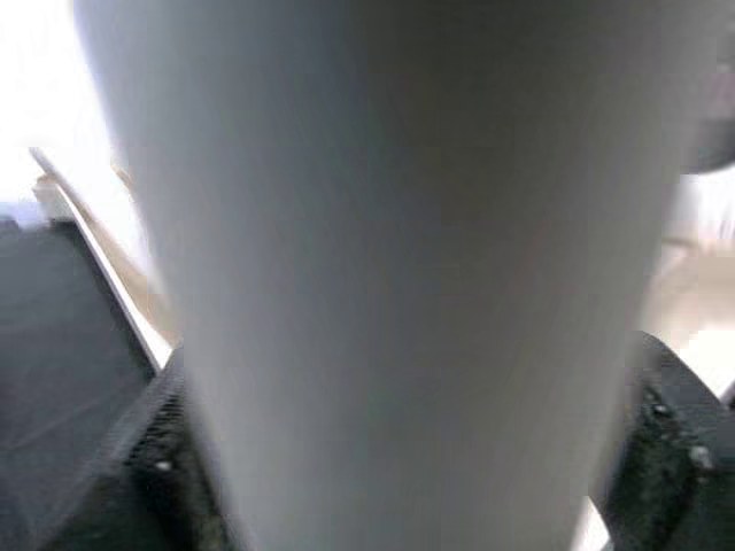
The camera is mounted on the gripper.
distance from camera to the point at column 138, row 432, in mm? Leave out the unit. 61
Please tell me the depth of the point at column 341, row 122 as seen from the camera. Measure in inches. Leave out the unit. 1.6
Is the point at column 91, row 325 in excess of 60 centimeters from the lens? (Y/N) N.
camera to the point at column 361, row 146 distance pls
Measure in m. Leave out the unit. 0.041
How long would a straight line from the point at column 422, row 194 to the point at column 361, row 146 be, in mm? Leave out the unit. 7
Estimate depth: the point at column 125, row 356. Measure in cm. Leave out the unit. 26.3
